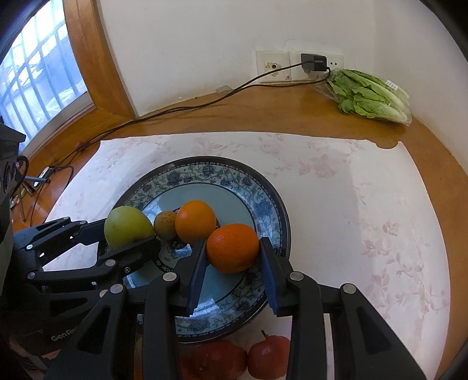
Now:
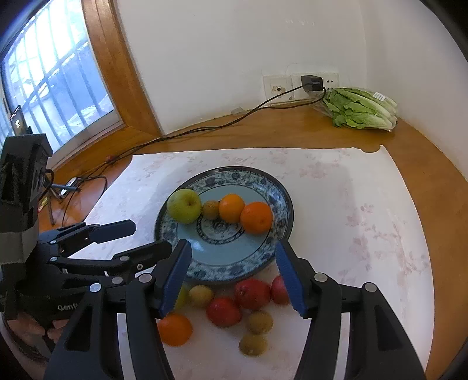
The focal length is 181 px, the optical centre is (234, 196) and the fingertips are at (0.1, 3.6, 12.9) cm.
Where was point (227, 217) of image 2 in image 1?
[187, 237]
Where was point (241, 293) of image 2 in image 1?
[202, 368]
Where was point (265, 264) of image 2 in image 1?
[242, 323]
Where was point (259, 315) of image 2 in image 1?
out of view
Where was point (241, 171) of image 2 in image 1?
[216, 164]
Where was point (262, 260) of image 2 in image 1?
[237, 312]
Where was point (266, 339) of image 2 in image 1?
out of view
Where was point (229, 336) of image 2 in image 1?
out of view
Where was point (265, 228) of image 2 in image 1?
[245, 261]
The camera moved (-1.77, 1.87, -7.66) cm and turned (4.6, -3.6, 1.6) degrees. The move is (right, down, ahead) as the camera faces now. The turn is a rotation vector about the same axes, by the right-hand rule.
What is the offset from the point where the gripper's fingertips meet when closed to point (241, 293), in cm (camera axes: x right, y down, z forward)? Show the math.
Same point in image 1: (202, 368)
Lens distortion: too large to triangulate
Depth by eye ≈ 13.5 cm
Right of the camera ≈ 0.6 cm
Down from the camera ≈ 8.0 cm
From the fingertips = (right, down, depth) − fingertips = (0.6, 8.0, 13.5) − (0.1, 3.6, 12.9) = (0.5, 4.4, 0.6) cm
Between the fingers? no
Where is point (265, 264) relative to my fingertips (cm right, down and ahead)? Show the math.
Same point in image 1: (242, 323)
Lens distortion: too large to triangulate
Depth by eye ≈ 15.8 cm
Right of the camera ≈ 2.9 cm
Down from the camera ≈ 6.3 cm
From the fingertips = (right, down, depth) − fingertips = (2.9, 6.3, 15.8) − (0.1, 3.6, 12.9) = (2.8, 2.7, 2.9) cm
Between the fingers? no
